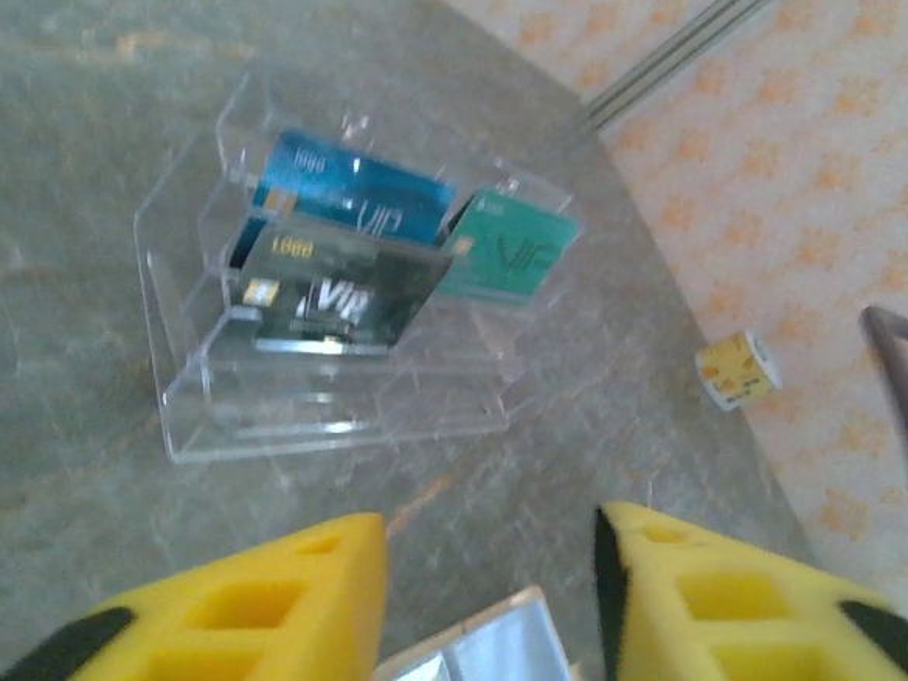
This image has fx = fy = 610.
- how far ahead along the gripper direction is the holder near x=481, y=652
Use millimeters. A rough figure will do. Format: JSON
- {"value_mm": 104}
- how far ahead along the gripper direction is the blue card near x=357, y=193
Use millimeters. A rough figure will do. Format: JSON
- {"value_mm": 154}
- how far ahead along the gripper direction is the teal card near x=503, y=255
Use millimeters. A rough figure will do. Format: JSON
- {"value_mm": 218}
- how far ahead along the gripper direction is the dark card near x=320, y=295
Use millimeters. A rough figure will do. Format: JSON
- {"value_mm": 138}
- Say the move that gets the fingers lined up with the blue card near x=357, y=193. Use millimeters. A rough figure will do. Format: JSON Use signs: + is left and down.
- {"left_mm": 53, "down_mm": -12}
